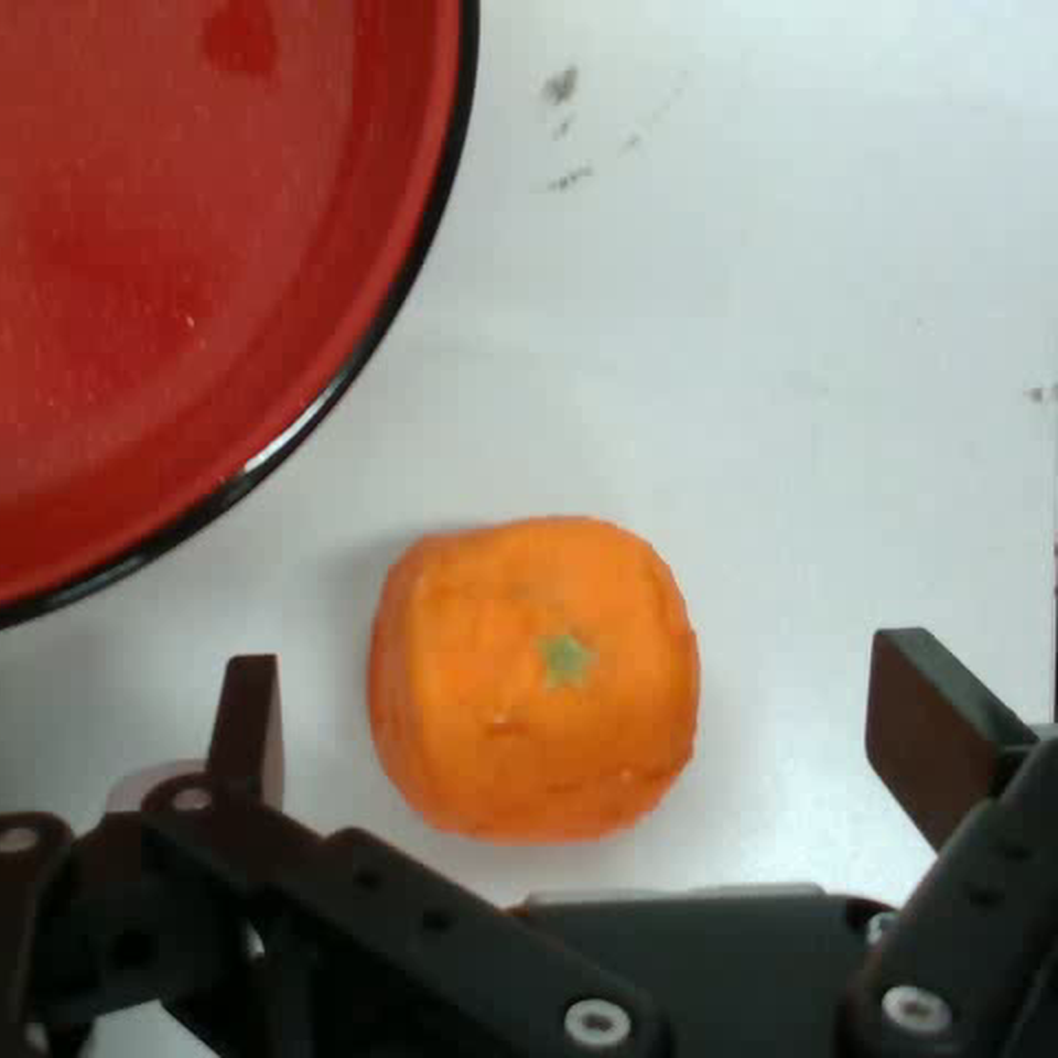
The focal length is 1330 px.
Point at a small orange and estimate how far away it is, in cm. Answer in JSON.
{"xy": [536, 662], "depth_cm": 21.1}
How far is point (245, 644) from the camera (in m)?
0.259
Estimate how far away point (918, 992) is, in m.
0.095
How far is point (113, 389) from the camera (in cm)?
26.0
